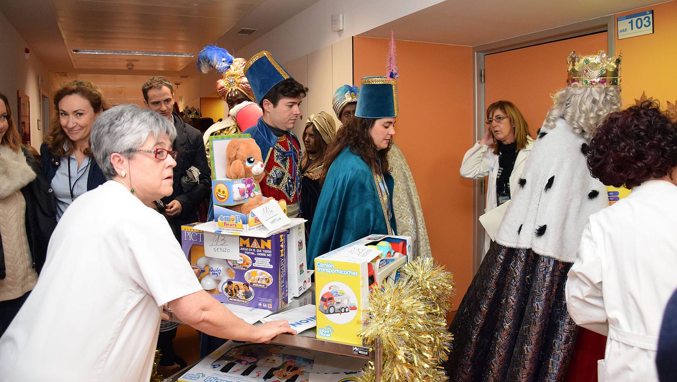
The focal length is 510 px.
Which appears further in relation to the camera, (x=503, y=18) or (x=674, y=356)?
(x=503, y=18)

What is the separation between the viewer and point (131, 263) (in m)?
1.33

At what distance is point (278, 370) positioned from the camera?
1.93 meters

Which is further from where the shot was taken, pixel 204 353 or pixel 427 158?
pixel 427 158

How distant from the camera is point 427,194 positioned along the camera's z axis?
14.2 ft

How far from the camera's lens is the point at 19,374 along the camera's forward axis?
130cm

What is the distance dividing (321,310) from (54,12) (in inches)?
189

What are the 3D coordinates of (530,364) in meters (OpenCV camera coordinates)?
(0.79, 0.72, 2.09)

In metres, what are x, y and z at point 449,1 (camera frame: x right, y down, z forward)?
(0.68, -1.15, 3.07)

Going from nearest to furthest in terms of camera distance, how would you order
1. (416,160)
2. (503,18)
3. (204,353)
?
(204,353) → (503,18) → (416,160)

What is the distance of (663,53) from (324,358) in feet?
8.37

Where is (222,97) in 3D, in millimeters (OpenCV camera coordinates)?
(-862, -692, 3754)

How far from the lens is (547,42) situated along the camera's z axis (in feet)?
12.4

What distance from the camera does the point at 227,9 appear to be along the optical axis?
4.86 m

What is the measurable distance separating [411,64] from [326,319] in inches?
118

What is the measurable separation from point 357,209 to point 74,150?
1427mm

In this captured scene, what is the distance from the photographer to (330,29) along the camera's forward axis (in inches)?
177

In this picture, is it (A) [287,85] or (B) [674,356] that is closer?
(B) [674,356]

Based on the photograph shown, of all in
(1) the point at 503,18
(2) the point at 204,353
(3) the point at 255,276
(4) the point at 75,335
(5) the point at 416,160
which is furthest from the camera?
(5) the point at 416,160

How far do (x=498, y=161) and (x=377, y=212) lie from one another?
72.2 inches

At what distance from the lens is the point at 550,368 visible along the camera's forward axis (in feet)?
6.72

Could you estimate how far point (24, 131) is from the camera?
236 inches

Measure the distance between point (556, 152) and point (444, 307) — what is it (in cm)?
89
